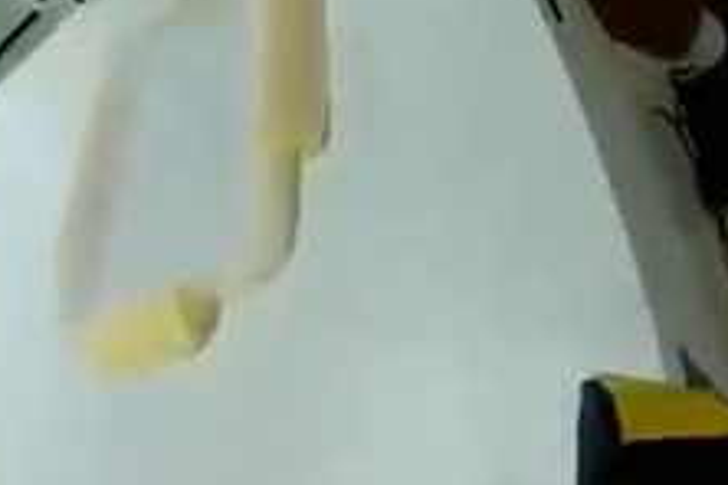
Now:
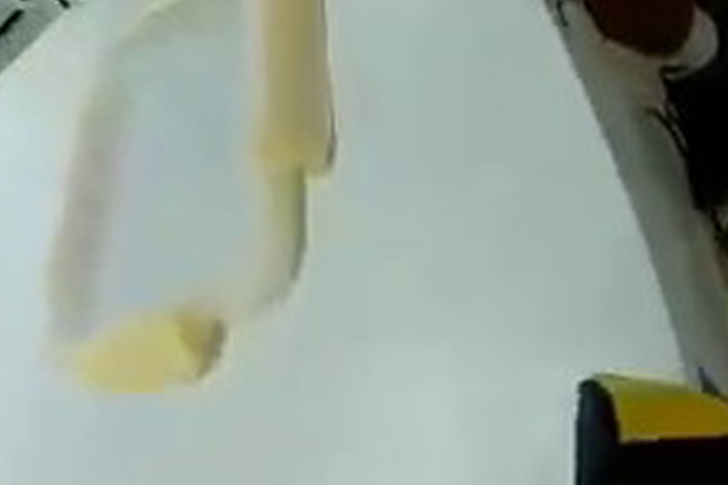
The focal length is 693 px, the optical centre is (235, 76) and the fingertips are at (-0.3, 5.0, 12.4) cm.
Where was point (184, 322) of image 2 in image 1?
[183, 301]
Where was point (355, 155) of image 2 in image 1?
[350, 137]
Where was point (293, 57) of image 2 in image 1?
[292, 43]
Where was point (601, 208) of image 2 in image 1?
[592, 204]
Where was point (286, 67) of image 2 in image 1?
[286, 52]
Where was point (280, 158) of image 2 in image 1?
[278, 140]
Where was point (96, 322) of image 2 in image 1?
[99, 304]
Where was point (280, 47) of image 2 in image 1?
[280, 34]
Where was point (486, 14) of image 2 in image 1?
[478, 3]
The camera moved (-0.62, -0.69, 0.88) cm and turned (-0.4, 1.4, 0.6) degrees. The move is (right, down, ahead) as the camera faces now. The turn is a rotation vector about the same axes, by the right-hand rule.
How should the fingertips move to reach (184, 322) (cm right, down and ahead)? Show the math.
Match in image 1: (183, 301)
Lens distortion: too large to triangulate
Depth: about 23.6 cm
Right of the camera: about -1.8 cm
Down from the camera: about 8.8 cm
From the fingertips = (right, down, depth) - fingertips = (-1.8, 8.8, 23.6) - (-0.3, 5.0, 12.4) = (-1.5, 3.8, 11.2) cm
If I closed now, would that point be between the fingertips? no
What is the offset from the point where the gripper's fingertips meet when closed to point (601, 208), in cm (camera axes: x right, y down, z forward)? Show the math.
Match in image 1: (592, 204)
Lens distortion: too large to triangulate
Depth: about 15.3 cm
Right of the camera: about 9.1 cm
Down from the camera: about 3.3 cm
From the fingertips = (right, down, depth) - fingertips = (9.1, 3.3, 15.3) - (-0.3, 5.0, 12.4) = (9.4, -1.7, 2.9) cm
If I closed now, would that point be between the fingertips? no
